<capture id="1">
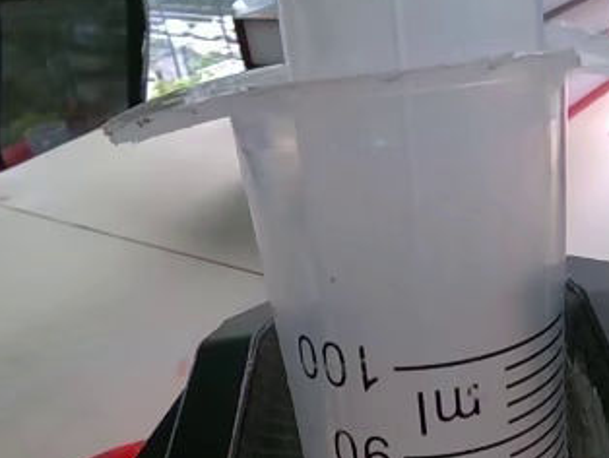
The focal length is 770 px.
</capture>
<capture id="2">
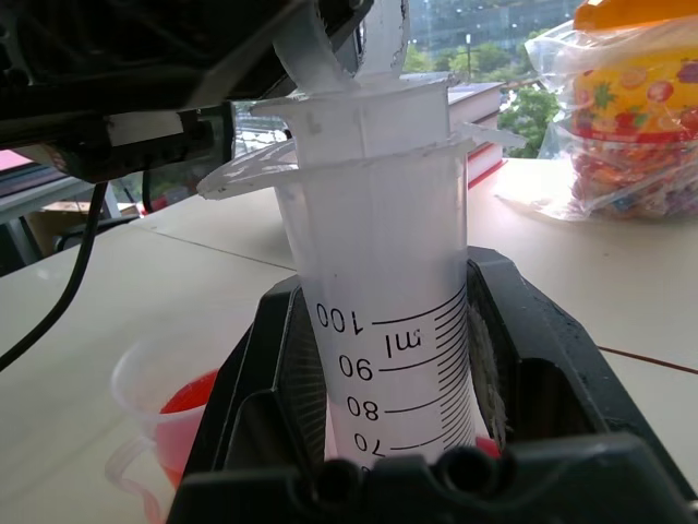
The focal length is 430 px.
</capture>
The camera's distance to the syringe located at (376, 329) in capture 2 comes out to 3 inches.
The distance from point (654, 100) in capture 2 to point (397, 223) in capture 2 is 15 inches.
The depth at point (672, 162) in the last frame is 15 inches.
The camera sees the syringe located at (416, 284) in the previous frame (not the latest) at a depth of 3 inches.
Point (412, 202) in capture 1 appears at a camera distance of 3 inches.
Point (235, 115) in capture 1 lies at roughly 3 inches from the camera.
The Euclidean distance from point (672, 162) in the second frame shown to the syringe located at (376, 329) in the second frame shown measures 16 inches.
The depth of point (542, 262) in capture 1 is 3 inches.
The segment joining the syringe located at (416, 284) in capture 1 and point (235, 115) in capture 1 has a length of 1 inch.
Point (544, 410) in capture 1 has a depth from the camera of 3 inches.
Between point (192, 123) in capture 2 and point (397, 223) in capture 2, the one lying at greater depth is point (192, 123) in capture 2.
